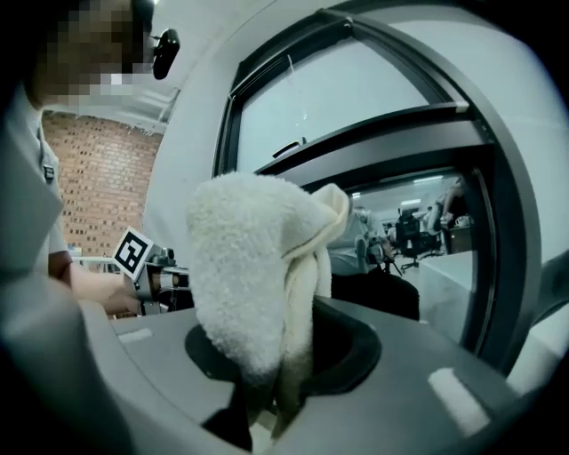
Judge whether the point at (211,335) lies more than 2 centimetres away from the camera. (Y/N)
Y.
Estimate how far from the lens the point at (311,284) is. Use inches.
2.9 inches.
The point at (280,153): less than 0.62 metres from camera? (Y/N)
Y.
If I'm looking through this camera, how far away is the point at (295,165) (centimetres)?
31.2 centimetres.
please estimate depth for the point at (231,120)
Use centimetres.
59.4 centimetres.
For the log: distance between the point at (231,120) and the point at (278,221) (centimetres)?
82.5 centimetres.
